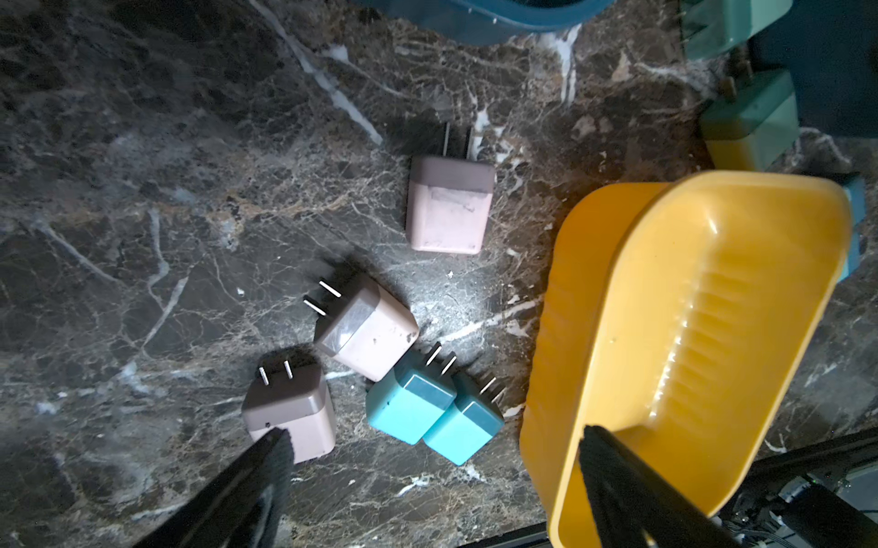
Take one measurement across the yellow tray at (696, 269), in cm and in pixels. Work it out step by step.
Physical size ≈ 16.5 cm
Opposite edges: (538, 334), (788, 383)
Size in the image = √((788 − 538)² + (383 − 334)²) = 255 px
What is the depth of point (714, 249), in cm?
23.0
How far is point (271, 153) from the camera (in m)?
0.152
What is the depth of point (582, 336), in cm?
16.1
